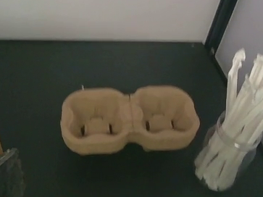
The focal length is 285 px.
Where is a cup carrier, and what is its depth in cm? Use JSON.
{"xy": [128, 120], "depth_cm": 44.1}
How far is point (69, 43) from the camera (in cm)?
67.3
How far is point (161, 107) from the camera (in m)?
0.504
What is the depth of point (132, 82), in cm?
61.0
